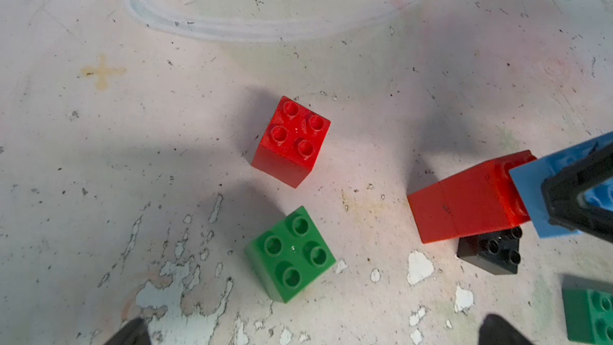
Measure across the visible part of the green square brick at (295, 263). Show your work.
True size: about 3.1 cm
Edge pixels: (270, 229), (309, 283)
Size in pixels = sqrt((309 - 270)^2 + (283 - 229)^2) = 67 px
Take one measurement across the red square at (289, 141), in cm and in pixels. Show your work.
True size: about 3.1 cm
Edge pixels: (265, 130), (317, 155)
Size in pixels = sqrt((317 - 265)^2 + (155 - 130)^2) = 58 px
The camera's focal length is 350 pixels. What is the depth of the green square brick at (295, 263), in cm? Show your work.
Distance from the camera = focal length * true size / size in pixels = 350 * 3.1 / 67 = 16.2 cm
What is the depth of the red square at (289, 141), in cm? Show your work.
Distance from the camera = focal length * true size / size in pixels = 350 * 3.1 / 58 = 18.7 cm
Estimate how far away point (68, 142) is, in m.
0.197
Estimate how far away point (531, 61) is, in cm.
32.6
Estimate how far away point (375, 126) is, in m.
0.254
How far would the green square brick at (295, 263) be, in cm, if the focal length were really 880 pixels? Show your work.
Distance from the camera = focal length * true size / size in pixels = 880 * 3.1 / 67 = 40.7 cm
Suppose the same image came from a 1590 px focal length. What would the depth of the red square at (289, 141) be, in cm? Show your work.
Distance from the camera = focal length * true size / size in pixels = 1590 * 3.1 / 58 = 85.0 cm
